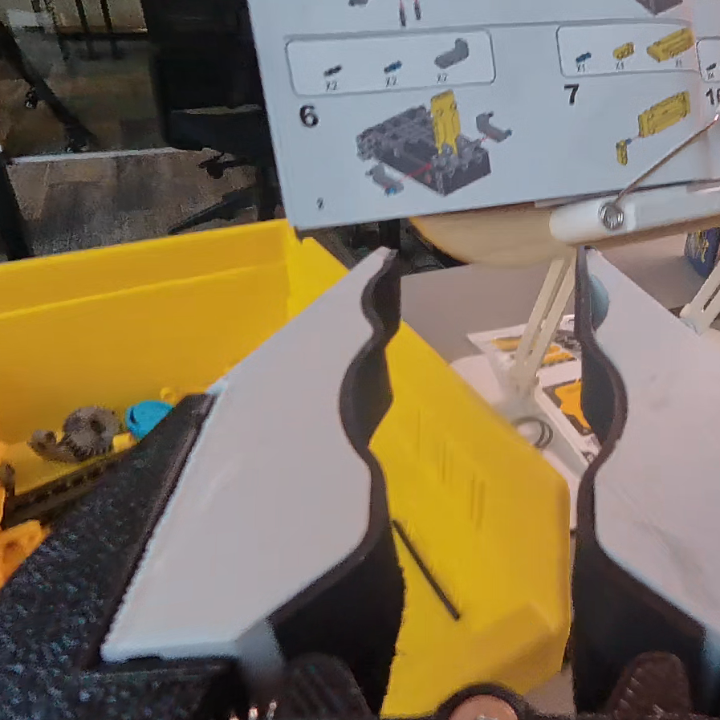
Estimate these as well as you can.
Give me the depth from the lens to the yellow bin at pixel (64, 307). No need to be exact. 0.39 m
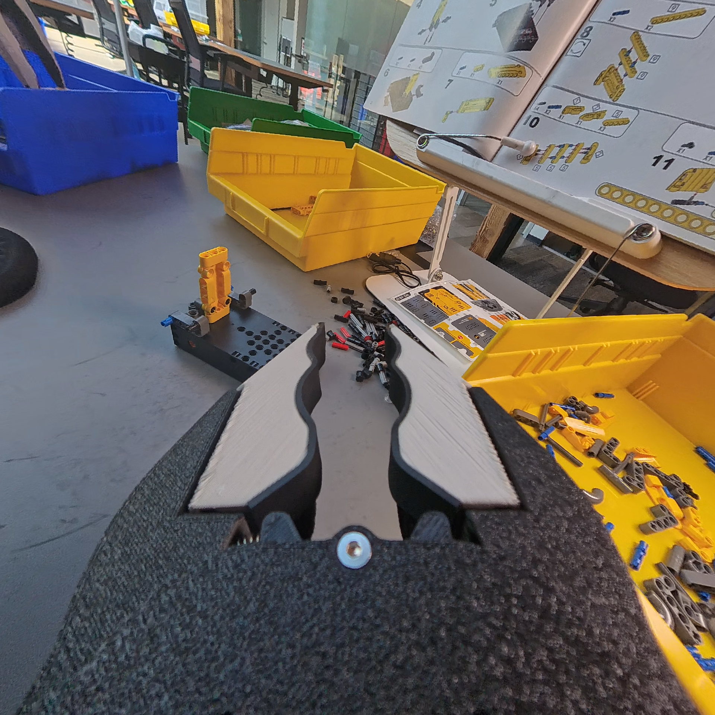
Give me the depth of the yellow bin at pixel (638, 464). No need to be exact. 0.26 m
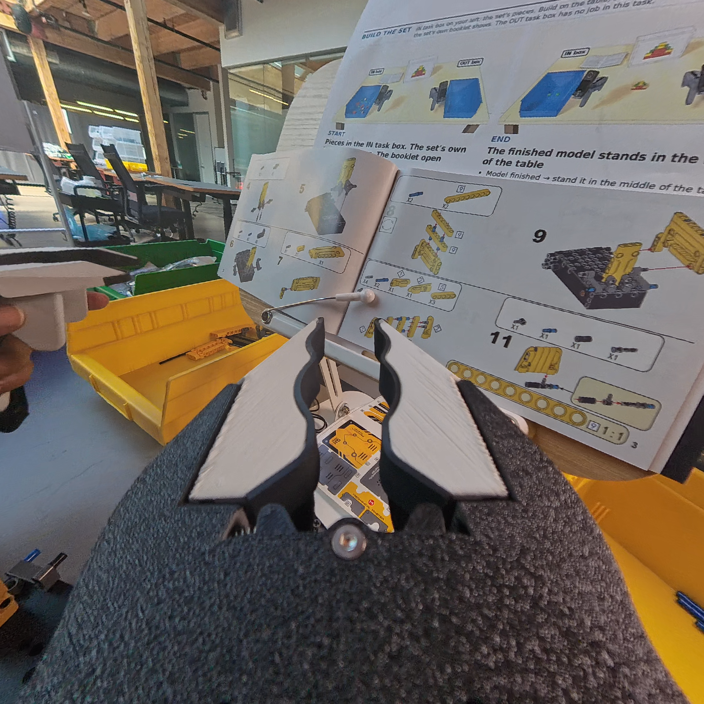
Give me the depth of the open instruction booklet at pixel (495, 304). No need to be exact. 0.17 m
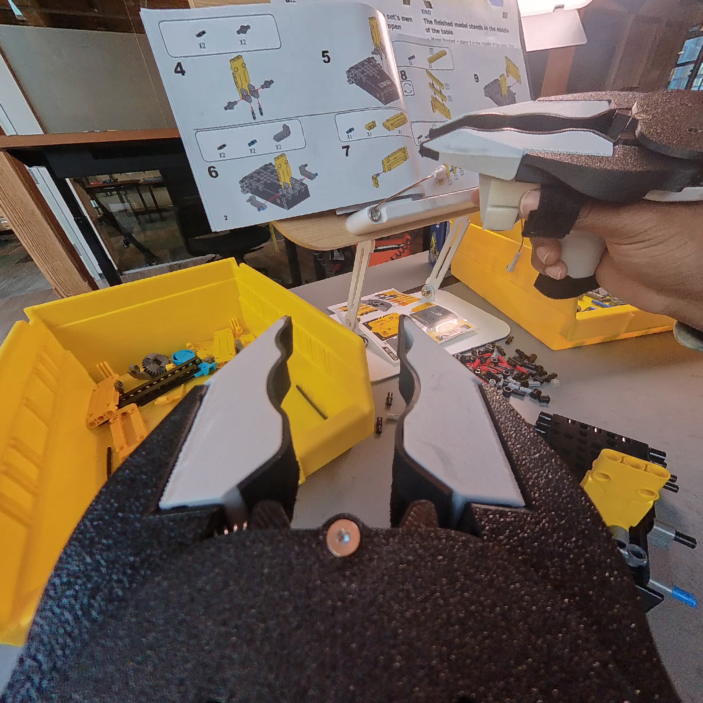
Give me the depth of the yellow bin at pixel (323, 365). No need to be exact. 0.25 m
